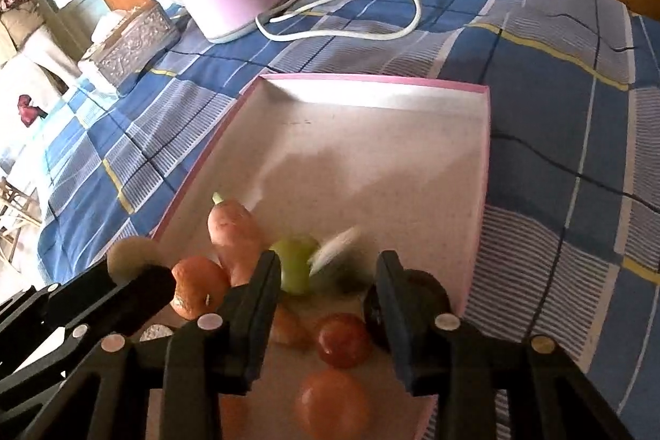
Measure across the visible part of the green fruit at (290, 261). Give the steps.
Real span ≈ 3.0 cm
Edge pixels: (284, 291), (296, 235)
Span in the image = √((296 − 284)² + (291 − 235)²) = 57 px
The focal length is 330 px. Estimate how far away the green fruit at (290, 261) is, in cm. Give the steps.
Distance = focal length × real span ÷ span in the image = 330 × 3.0 ÷ 57 = 17.4 cm
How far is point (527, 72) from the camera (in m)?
0.22
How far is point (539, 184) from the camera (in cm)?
17.4
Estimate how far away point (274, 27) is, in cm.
39.9
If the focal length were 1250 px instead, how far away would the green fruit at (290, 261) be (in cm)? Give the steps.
Distance = focal length × real span ÷ span in the image = 1250 × 3.0 ÷ 57 = 65.8 cm
